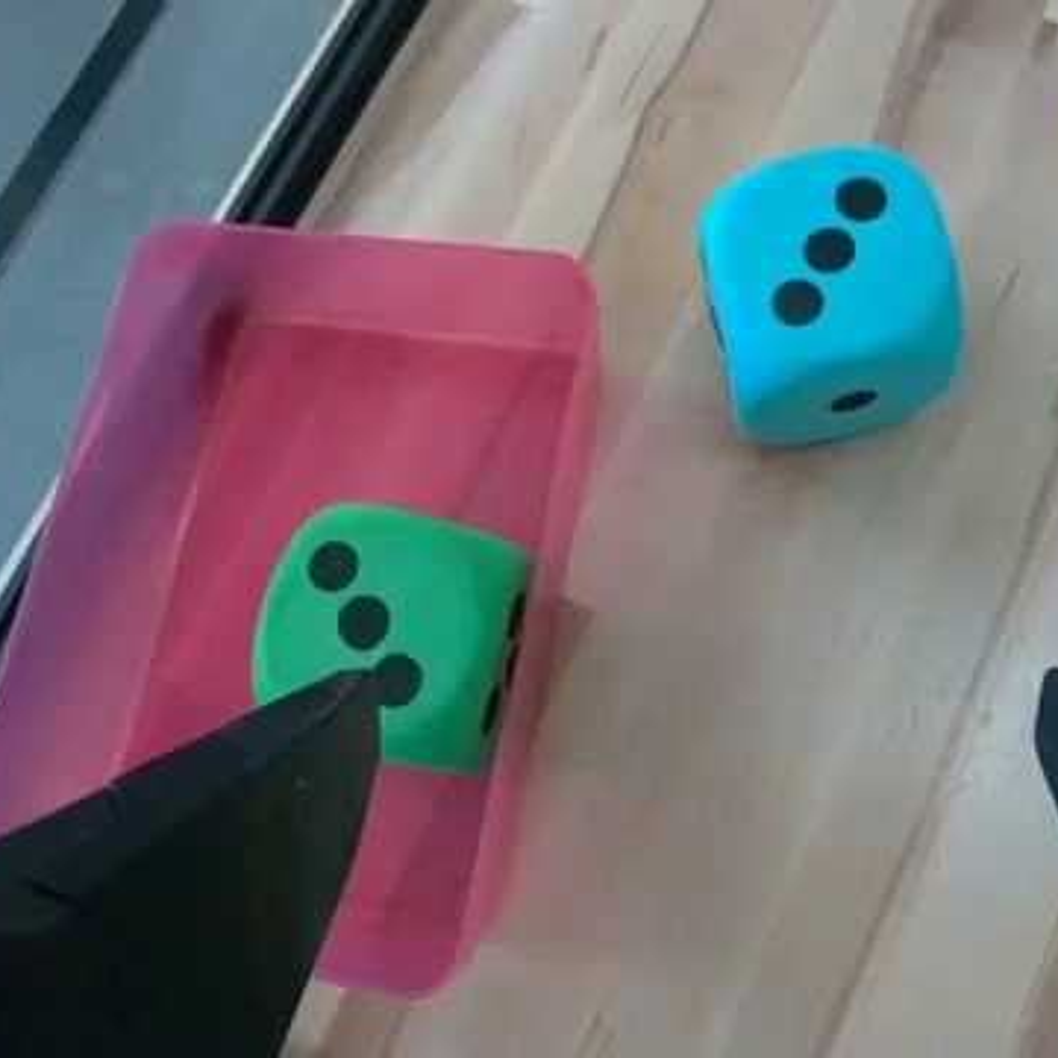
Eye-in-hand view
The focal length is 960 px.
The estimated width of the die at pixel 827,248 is 81 mm.
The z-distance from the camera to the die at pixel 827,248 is 315 mm.
